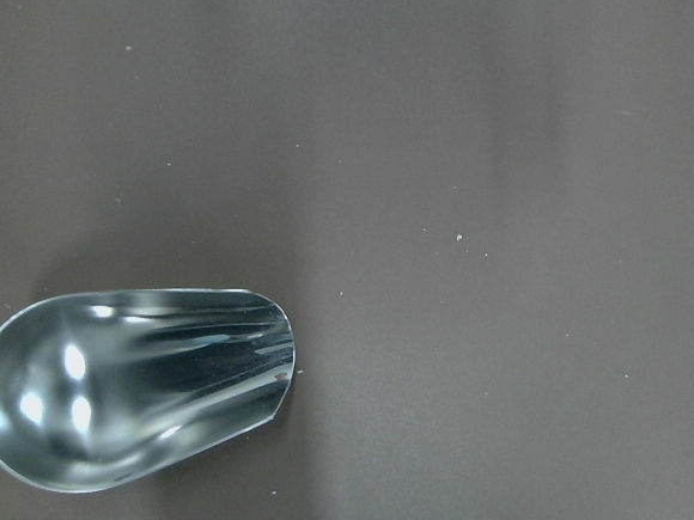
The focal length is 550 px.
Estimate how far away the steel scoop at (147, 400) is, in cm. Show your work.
Physical size ≈ 9.4 cm
Edges: (147, 291), (147, 473)
Apparent size = 473 − 291 = 182 px
Depth = focal length × physical size / apparent size = 550 × 9.4 / 182 = 28.4 cm
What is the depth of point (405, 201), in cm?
29.9
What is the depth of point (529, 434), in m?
0.309
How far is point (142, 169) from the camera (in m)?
0.298
